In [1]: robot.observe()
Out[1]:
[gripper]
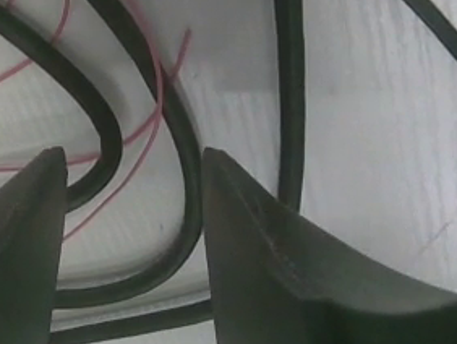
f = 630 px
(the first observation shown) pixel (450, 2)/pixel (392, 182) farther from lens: pixel (392, 182)
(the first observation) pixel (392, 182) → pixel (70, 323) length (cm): 12.1
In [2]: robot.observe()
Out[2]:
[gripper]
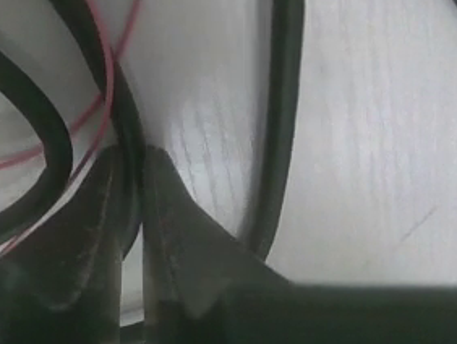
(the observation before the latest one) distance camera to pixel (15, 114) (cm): 17.6
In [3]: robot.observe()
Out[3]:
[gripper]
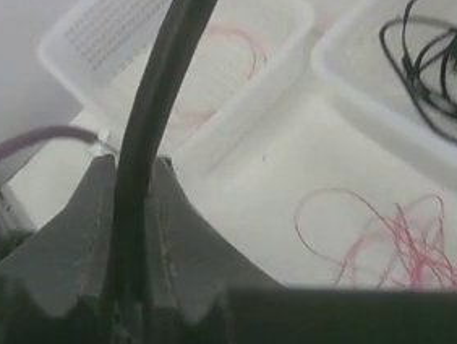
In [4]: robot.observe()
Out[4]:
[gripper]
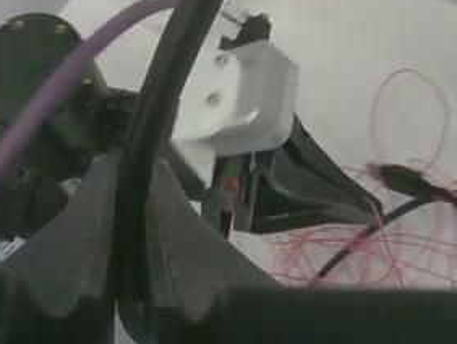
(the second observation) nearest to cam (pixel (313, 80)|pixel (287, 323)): pixel (287, 323)
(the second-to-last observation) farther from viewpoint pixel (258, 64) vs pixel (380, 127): pixel (258, 64)
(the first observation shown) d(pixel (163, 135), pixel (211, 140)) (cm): 1.4
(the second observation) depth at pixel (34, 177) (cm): 14.6
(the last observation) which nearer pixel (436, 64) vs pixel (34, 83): pixel (34, 83)
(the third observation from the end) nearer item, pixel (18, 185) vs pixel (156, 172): pixel (156, 172)
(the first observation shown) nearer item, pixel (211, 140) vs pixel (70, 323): pixel (211, 140)
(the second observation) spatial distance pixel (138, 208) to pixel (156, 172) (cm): 2.2
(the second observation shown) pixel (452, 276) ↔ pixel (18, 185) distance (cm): 11.9
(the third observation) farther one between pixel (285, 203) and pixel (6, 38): pixel (6, 38)
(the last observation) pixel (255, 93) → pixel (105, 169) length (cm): 15.2
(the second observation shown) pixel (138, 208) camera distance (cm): 14.5
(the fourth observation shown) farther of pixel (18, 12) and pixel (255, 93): pixel (18, 12)
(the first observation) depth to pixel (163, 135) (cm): 17.7
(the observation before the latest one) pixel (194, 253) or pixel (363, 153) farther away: pixel (363, 153)
